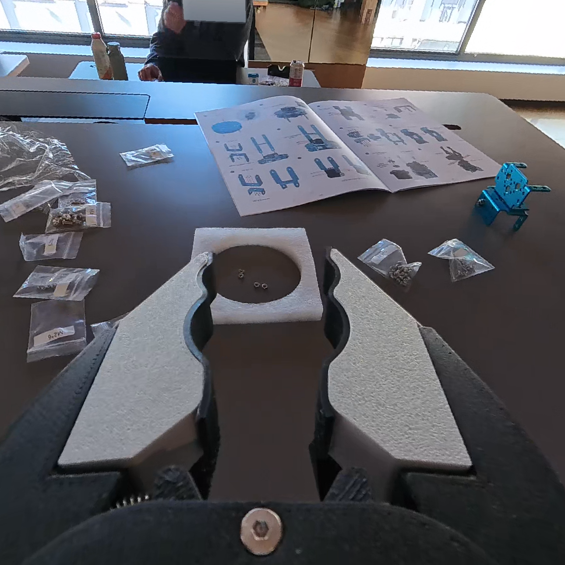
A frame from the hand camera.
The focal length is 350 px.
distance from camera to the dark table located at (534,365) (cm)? about 30.5 centimetres
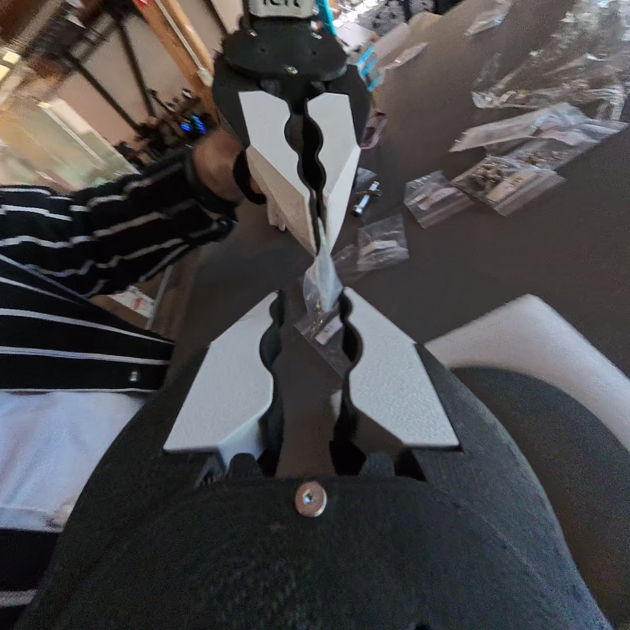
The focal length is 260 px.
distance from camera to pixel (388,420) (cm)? about 6.8 centimetres
